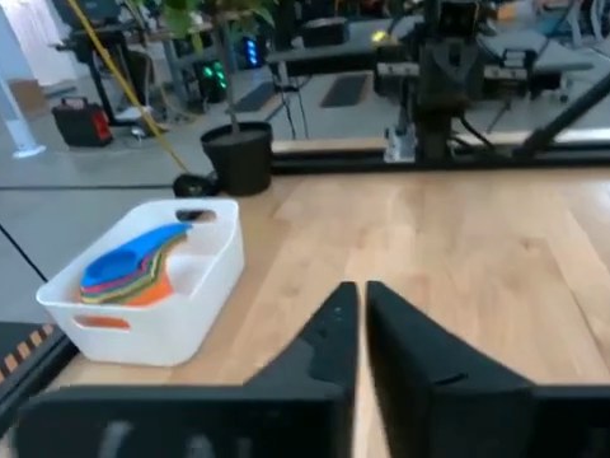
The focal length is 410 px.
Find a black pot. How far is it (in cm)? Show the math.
Location: (240, 153)
Opposite edges: (212, 162), (271, 156)
Apparent size = √((271 - 212)² + (162 - 156)²) = 59 px
True size ≈ 9.7 cm
Depth = focal length · true size / apparent size = 410 · 9.7 / 59 = 67.4 cm
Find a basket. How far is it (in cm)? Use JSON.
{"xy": [153, 335], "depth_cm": 36.5}
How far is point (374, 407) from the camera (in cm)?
33.3
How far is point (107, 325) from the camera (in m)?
0.372
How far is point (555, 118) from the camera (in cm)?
63.8
